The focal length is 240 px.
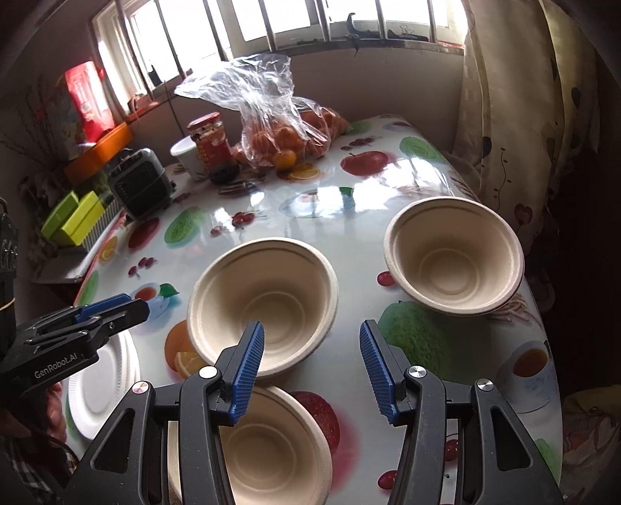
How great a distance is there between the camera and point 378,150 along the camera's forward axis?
0.388 metres

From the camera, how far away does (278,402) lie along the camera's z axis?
5.54 inches

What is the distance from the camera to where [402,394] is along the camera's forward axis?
0.226 ft

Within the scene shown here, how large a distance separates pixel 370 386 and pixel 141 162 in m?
0.511

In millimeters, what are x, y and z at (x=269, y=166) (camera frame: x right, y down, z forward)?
(-71, -173, 395)

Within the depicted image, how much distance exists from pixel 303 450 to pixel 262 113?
1.594 feet

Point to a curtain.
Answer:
(516, 117)

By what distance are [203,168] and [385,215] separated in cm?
38.2

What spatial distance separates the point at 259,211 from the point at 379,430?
0.313 m

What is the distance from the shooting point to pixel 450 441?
0.123 meters

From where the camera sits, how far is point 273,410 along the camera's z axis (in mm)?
147

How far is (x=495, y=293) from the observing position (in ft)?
0.497

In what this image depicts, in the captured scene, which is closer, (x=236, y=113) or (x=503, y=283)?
(x=503, y=283)

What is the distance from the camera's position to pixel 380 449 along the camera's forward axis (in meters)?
0.138

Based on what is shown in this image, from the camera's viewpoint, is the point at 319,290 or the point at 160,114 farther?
the point at 160,114

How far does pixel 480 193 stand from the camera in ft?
1.211

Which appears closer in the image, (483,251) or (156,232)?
(483,251)

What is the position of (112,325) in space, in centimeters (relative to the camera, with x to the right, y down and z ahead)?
(-13.7, 4.3, 12.0)
